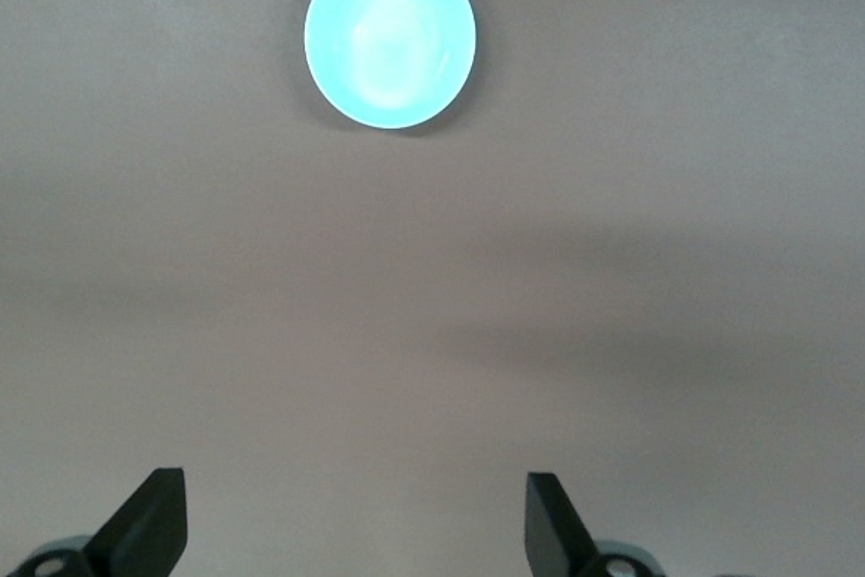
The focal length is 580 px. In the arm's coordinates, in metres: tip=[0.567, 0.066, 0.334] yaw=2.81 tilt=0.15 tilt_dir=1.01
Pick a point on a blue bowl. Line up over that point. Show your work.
Blue bowl: pixel (390, 38)
Spot straight below the gripper: (395, 242)
Offset right in the picture ~ -0.001 m
Offset up in the picture ~ 0.159 m
Picture right, in the arm's axes = (cos(yaw), sin(yaw)) = (cos(2.81), sin(2.81)) = (-0.946, 0.326)
Picture up, in the arm's axes = (-sin(yaw), cos(yaw)) = (-0.326, -0.946)
Move = offset right * picture right + offset up * picture up = -0.001 * (-0.946, 0.326) + 0.159 * (-0.326, -0.946) = (-0.051, -0.151) m
Goal = tip + move = (0.567, 0.066) + (-0.051, -0.151) = (0.516, -0.085) m
Distance to move = sqrt((-0.051)**2 + (-0.151)**2) = 0.159 m
Lined up before the move (within 0.02 m)? 0.159 >= 0.02, so no
